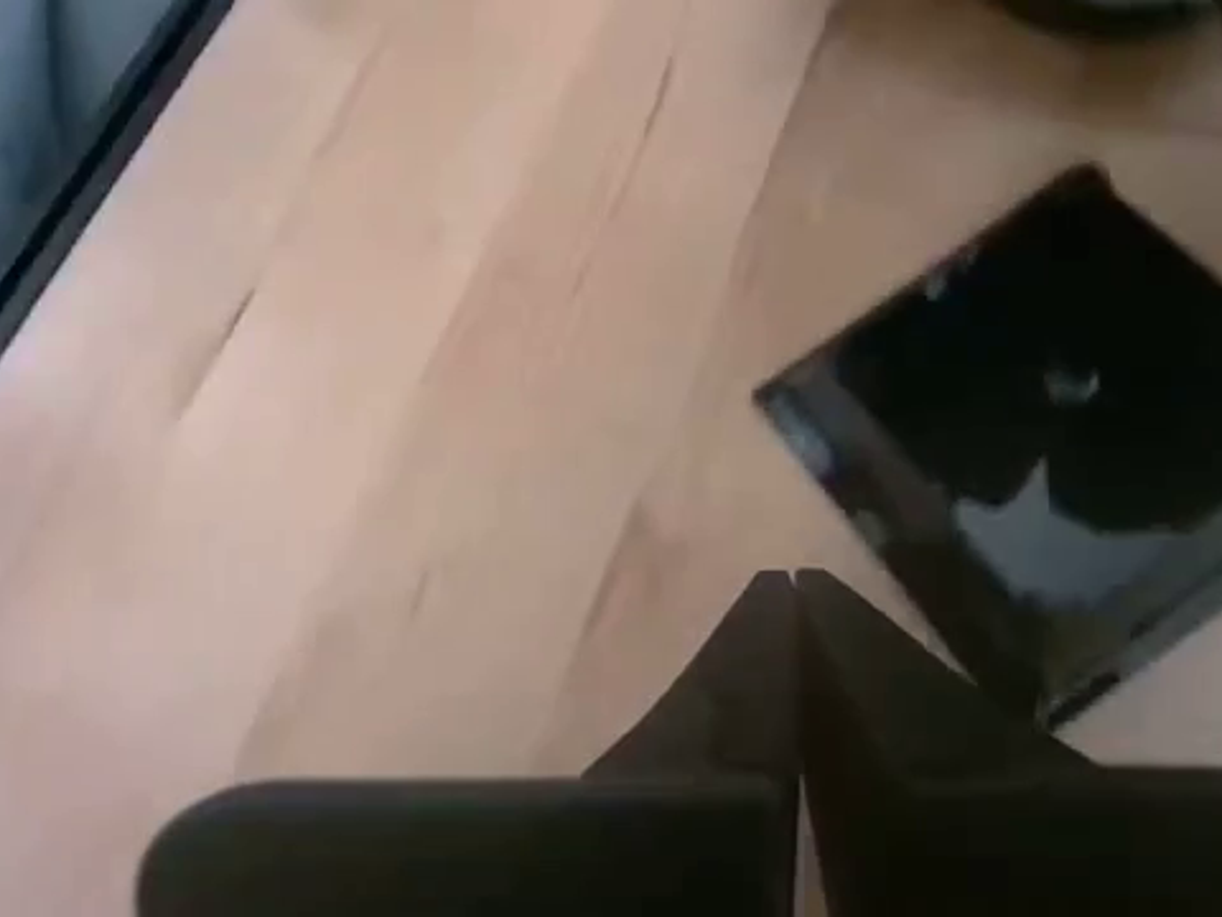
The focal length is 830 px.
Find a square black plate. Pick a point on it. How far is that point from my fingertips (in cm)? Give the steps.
Where the fingertips would meet: at (798, 608), depth ≈ 10.9 cm
Square black plate: at (1083, 444), depth ≈ 10.6 cm
Ahead = object depth − fingertip depth = 10.6 − 10.9 = -0.3 cm
Right of the fingertips ≈ 3.6 cm
Down from the fingertips ≈ -2.1 cm
Total distance = √(ahead² + right² + down²) = √((-0.3)² + 3.6² + (-2.1)²) = 4.2 cm
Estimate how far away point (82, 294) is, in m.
0.173
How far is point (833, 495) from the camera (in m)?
0.113
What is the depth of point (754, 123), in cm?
14.5
